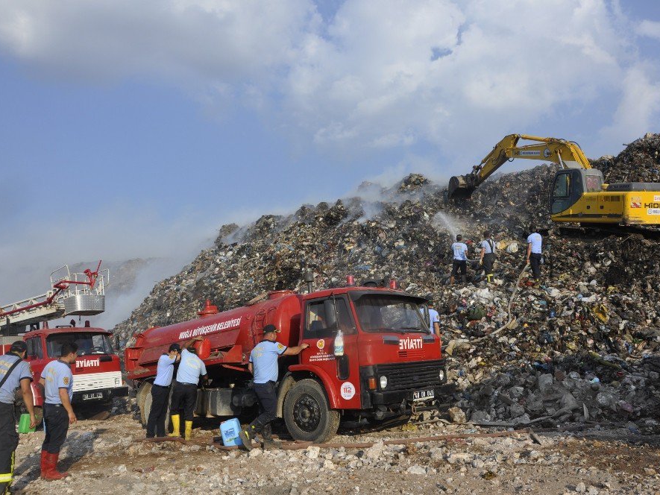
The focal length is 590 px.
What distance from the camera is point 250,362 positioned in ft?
27.4

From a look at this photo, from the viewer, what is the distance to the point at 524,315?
12.4 m

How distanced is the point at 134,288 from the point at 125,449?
32881 millimetres

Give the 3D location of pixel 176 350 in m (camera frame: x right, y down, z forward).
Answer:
(-2.31, 1.56, 9.02)

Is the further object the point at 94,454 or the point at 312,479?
the point at 94,454

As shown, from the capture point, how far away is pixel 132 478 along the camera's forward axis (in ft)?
21.5

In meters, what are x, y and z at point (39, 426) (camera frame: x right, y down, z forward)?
(-5.75, 3.56, 11.94)

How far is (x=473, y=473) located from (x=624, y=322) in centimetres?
723

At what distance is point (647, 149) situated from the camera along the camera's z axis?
19761 millimetres

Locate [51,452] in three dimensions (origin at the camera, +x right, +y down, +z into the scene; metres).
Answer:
(-3.15, 2.31, 6.80)

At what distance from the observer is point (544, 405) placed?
8.85 metres

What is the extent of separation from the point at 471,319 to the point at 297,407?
6.04 meters

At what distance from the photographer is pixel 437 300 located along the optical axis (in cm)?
1412

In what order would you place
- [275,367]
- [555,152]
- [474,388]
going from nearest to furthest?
[275,367] < [474,388] < [555,152]

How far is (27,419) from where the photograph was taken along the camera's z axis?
21.5 feet

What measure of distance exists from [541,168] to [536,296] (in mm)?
11587

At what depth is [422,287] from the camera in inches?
613

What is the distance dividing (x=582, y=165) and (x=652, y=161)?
3.50 m

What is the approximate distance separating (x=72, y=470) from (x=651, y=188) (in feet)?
47.9

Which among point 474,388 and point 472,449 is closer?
point 472,449

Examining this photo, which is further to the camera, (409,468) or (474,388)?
(474,388)

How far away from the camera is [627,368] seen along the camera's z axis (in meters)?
9.61

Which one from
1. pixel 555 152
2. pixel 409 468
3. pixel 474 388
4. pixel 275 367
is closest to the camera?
pixel 409 468
